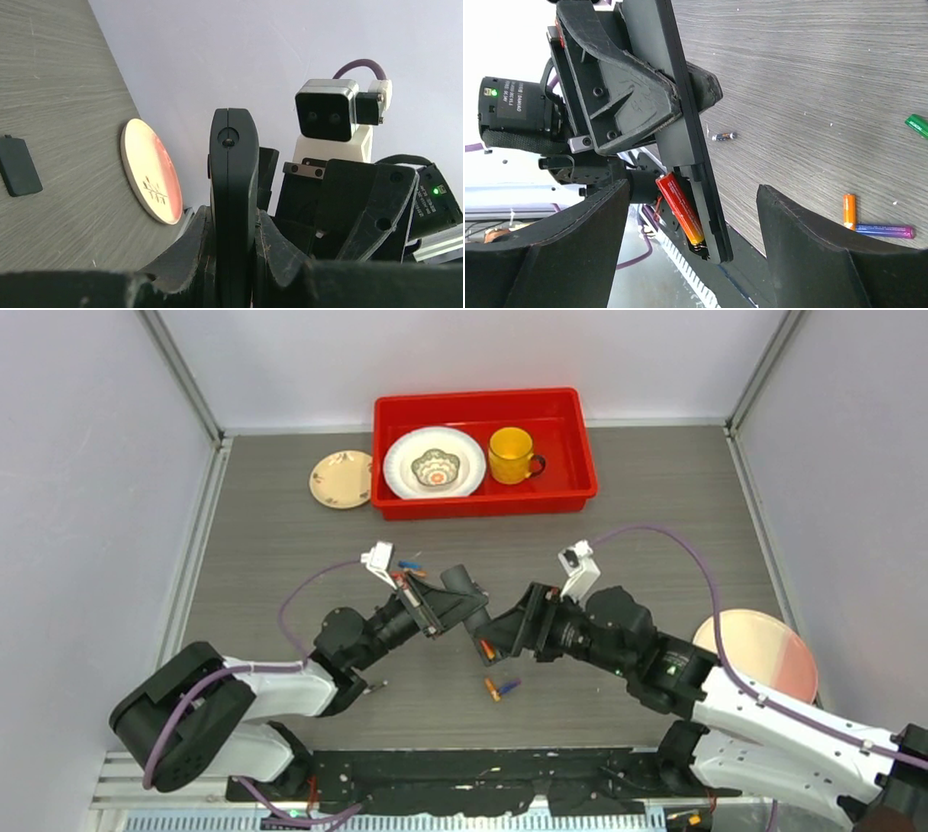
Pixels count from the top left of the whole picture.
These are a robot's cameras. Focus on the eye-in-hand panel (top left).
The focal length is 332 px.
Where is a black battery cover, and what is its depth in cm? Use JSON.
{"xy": [16, 164], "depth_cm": 31.0}
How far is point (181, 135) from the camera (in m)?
0.734
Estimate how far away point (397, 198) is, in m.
0.193
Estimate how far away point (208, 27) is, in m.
0.671
